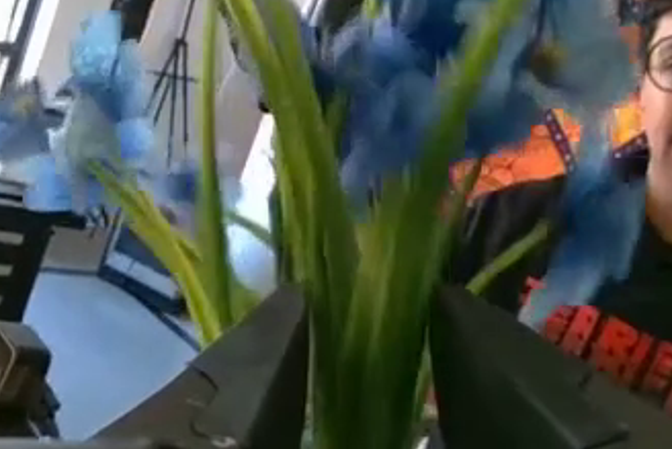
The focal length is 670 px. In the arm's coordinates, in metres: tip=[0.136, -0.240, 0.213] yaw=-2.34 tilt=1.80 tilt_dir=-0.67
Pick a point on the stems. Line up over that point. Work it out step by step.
Stems: pixel (351, 322)
Going straight down, the gripper lands at: (368, 321)
Error right in the picture: about -0.004 m
Error up in the picture: about -0.005 m
Picture right, in the arm's axes = (cos(yaw), sin(yaw)) = (cos(-2.34), sin(-2.34)) = (-0.696, -0.718)
Picture up, in the arm's axes = (-sin(yaw), cos(yaw)) = (0.718, -0.696)
Move = error right * picture right + error up * picture up = -0.004 * (-0.696, -0.718) + (-0.005) * (0.718, -0.696) = (-0.001, 0.006) m
Goal = tip + move = (0.136, -0.240) + (-0.001, 0.006) = (0.135, -0.234) m
Distance to move = sqrt((-0.001)^2 + 0.006^2) = 0.006 m
Lined up to begin with (within 0.02 m)? 0.006 < 0.02, so yes
